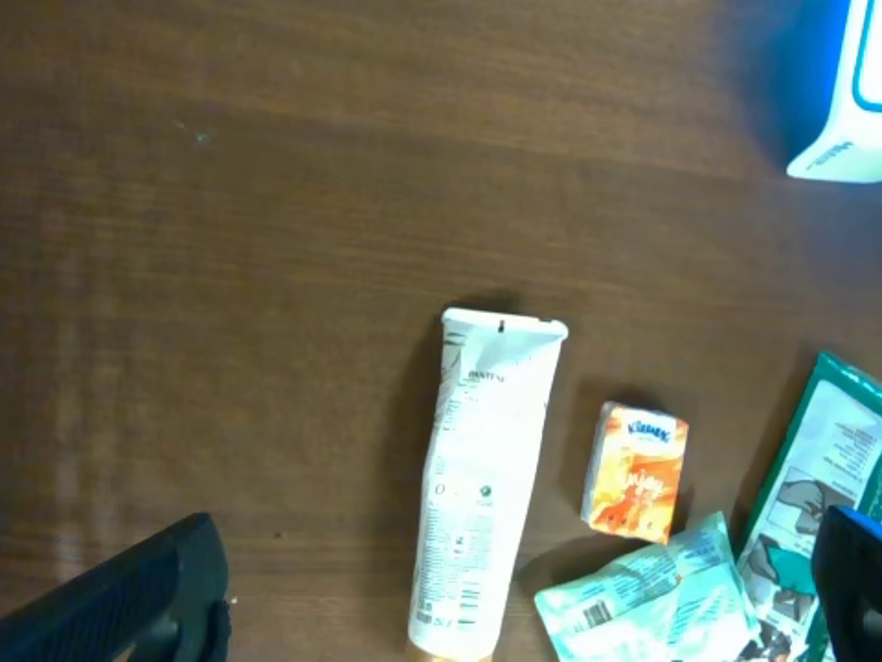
A vertical line starts at the photo's centre and slides sideways. To cross the small orange carton at pixel 634,471 before reaching a side edge, which way should it slide, left or right? Right
After a horizontal flip (left swapped with right), which half of the image would the small orange carton at pixel 634,471 be in, right or left? Left
